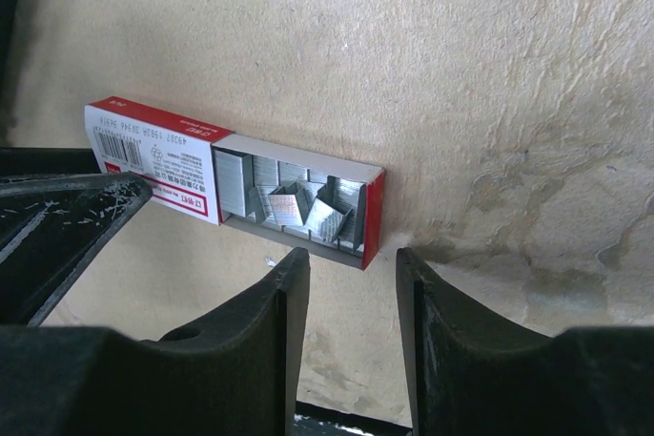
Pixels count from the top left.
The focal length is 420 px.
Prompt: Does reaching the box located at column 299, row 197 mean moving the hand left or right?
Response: left

